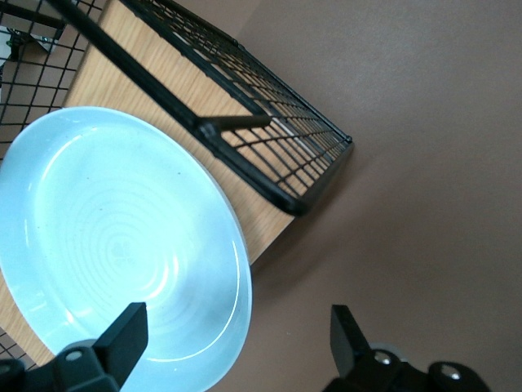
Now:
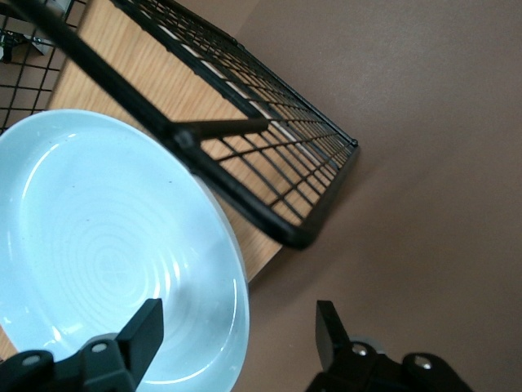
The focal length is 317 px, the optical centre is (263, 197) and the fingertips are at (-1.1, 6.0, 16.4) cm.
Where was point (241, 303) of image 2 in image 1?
[245, 282]
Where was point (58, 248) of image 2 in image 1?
[72, 236]
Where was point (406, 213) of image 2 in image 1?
[398, 207]
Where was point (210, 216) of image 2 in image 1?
[216, 203]
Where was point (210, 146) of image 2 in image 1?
[228, 136]
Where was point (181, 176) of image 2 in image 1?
[189, 167]
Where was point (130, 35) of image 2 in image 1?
[143, 39]
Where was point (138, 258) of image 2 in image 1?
[148, 244]
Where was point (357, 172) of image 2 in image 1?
[351, 167]
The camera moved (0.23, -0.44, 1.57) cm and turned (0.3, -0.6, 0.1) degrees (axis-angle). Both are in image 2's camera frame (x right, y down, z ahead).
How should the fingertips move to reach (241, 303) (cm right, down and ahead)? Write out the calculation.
Same point in image 1: (245, 282)
Lens distortion: small
Corrected for the turn = (245, 282) rotated by (-0.3, 0.6, -0.1) degrees = (248, 284)
Disparity in y = 284 - 303 = -19 px
Pixels from centre = 284 - 197 = 87 px
Depth = (focal length * move down - pixels from centre * move ahead) / disparity = (317 * (-0.44) - 87 * 1.57) / (-19) = (-139.48 - 136.59) / (-19) = -276.07 / (-19) = 14.5 cm
Right of the camera = (x - centre x) * depth / focal length = (241 - 263) * 14.5 / 317 = -1.0 cm
Down from the camera = (y - centre y) * depth / focal length = (303 - 197) * 14.5 / 317 = 4.8 cm
From the fingertips = (right, down, depth) - fingertips = (-1.0, 4.8, 14.5) - (-1.1, 6.0, 16.4) = (0.1, -1.2, -1.9) cm
Between the fingers? maybe
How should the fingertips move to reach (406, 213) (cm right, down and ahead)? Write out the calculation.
Same point in image 1: (398, 207)
Lens distortion: small
Corrected for the turn = (398, 207) rotated by (-0.3, 0.6, -0.1) degrees = (402, 208)
Disparity in y = 208 - 213 = -5 px, too small to triangulate
Depth ≈ 28.3 cm
Right of the camera ≈ 12.9 cm
Down from the camera ≈ 1.5 cm
From the fingertips = (right, down, depth) - fingertips = (12.9, 1.5, 28.3) - (-1.1, 6.0, 16.4) = (14.0, -4.5, 11.9) cm
Between the fingers? no
